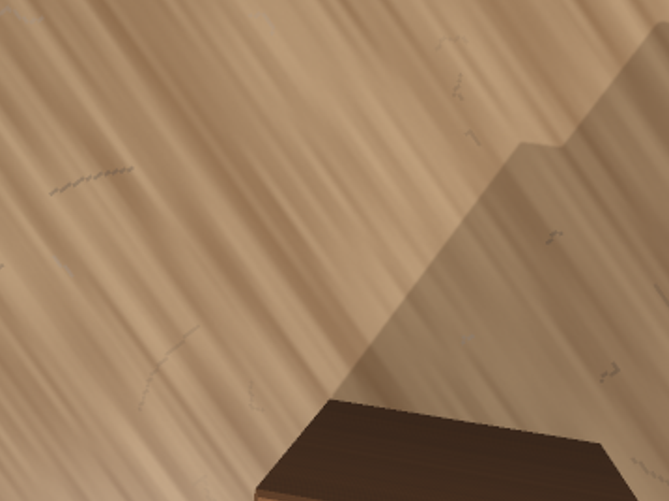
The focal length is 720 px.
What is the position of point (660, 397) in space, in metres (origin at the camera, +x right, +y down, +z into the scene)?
(0.056, 0.025, 0.118)

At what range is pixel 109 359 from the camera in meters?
0.135

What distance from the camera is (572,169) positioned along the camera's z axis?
0.120 metres

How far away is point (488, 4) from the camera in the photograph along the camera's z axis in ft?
0.401

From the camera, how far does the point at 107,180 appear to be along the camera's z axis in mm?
135

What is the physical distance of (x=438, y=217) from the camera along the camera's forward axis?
12.4 centimetres

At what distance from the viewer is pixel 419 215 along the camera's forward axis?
12.5 cm

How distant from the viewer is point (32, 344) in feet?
0.453

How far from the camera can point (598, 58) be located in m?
0.119

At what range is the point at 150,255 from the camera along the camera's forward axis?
0.134m
